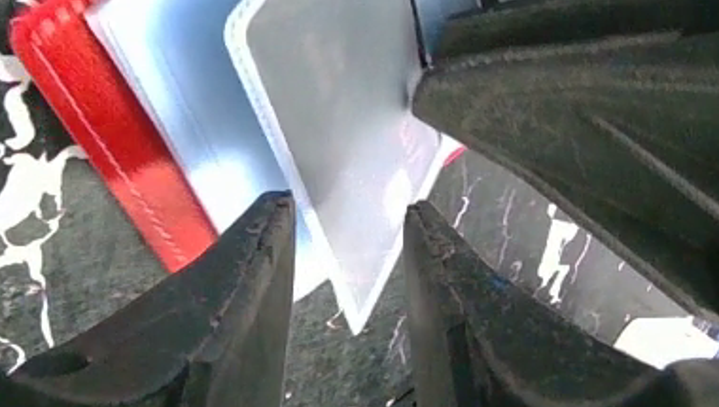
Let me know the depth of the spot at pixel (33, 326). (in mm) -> About 167 mm from the camera.
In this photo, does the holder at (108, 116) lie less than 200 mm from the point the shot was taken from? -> Yes
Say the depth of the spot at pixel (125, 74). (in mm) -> Maybe 141 mm.
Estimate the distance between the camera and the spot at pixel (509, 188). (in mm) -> It's about 257 mm away.
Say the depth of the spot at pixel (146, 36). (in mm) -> 138 mm, roughly.
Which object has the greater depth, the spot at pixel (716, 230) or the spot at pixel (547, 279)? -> The spot at pixel (547, 279), by depth.
